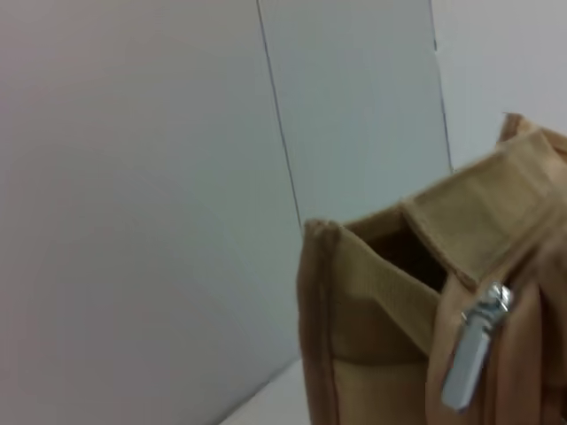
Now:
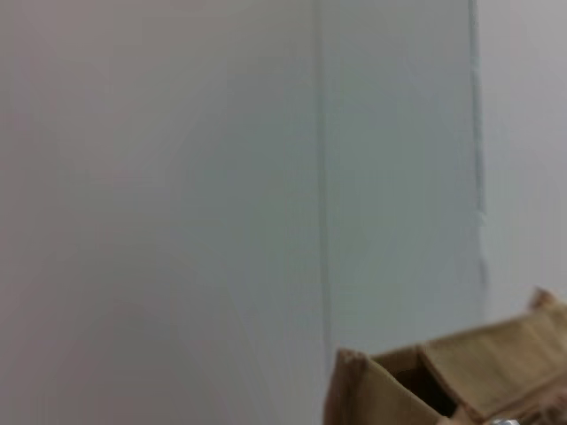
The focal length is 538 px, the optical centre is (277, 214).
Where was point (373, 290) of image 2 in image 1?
[335, 151]
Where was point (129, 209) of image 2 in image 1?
[49, 97]
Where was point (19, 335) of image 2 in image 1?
out of view
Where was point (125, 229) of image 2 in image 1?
[50, 122]
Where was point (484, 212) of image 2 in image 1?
[440, 52]
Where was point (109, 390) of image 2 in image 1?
[74, 294]
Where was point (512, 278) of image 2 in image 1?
[472, 117]
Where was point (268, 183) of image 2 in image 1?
[207, 48]
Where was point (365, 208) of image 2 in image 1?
[317, 64]
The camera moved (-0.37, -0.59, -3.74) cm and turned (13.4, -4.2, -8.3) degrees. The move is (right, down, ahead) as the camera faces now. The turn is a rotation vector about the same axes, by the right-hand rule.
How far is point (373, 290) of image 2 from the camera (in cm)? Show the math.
In image 1: (335, 151)
Lens distortion: small
Corrected for the turn = (335, 151) rotated by (-13.4, 4.2, 8.3) degrees = (375, 289)
Disparity in x = 375 - 373 = 2 px, too small to triangulate
Depth by eye ≈ 70.8 cm
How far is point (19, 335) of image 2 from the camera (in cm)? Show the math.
In image 1: out of view, so can't triangulate
Depth by eye ≈ 39.8 cm
